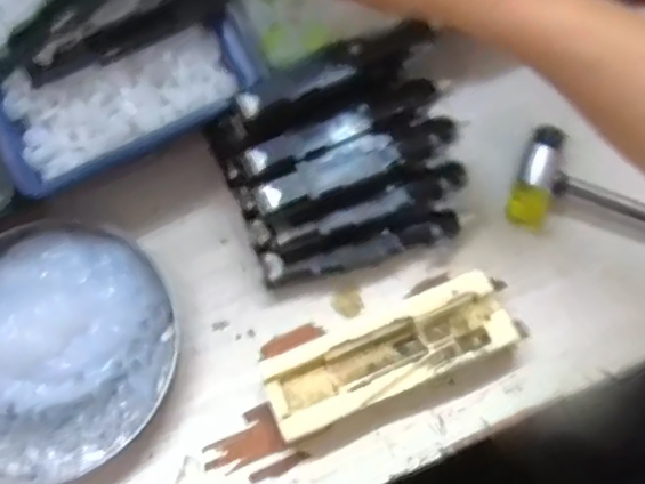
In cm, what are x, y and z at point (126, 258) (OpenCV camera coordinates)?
(-11.6, 1.0, 40.7)

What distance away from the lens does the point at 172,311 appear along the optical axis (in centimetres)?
40.6

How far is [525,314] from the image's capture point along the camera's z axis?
0.41 meters

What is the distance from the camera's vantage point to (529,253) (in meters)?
0.42

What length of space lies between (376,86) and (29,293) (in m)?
0.23

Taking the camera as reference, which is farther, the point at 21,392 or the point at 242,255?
the point at 242,255

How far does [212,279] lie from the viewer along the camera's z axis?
1.355ft

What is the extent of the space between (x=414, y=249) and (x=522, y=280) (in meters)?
0.07

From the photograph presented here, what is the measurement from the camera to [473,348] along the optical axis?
15.11 inches

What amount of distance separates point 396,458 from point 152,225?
19.7 cm

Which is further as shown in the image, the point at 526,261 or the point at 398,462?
the point at 526,261

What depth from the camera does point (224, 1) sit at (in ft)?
1.32

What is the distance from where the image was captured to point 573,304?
41.0 cm

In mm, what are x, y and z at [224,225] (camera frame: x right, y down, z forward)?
(-60, -10, 421)

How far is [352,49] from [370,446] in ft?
0.72

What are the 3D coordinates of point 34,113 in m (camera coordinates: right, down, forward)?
(-0.167, -0.074, 0.399)

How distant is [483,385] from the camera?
39.4cm

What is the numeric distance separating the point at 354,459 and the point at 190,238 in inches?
6.34

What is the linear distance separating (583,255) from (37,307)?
1.058 ft

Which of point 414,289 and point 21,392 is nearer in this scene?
point 21,392

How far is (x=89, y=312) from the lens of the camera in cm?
39.2
